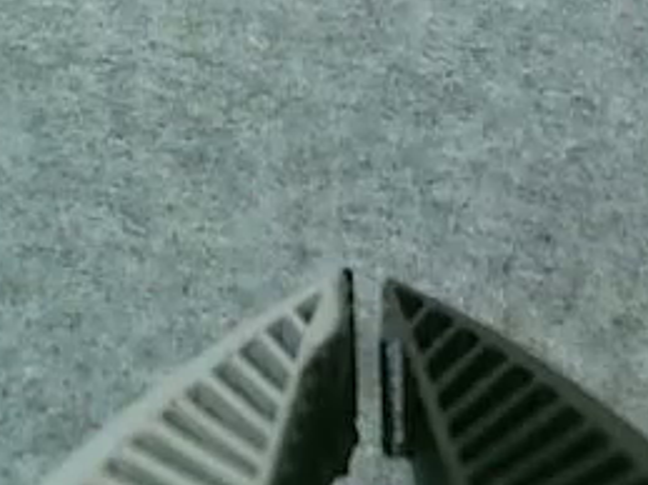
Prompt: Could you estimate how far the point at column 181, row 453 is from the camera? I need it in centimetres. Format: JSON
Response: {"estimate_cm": 10.0}

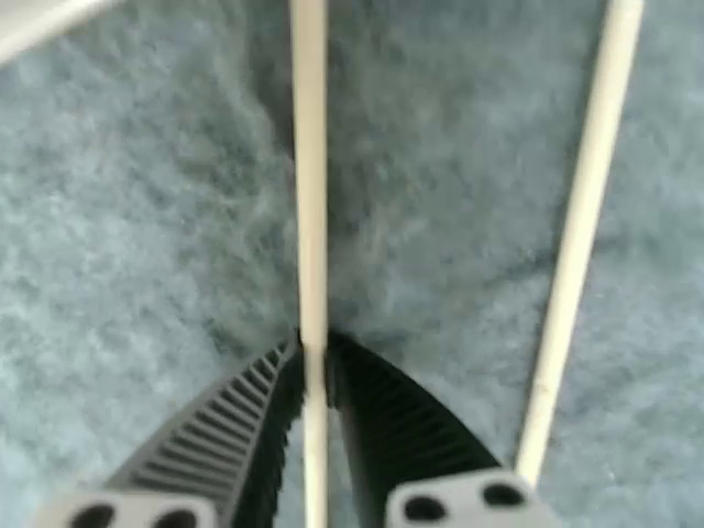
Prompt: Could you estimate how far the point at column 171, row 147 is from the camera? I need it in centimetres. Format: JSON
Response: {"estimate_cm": 10.0}

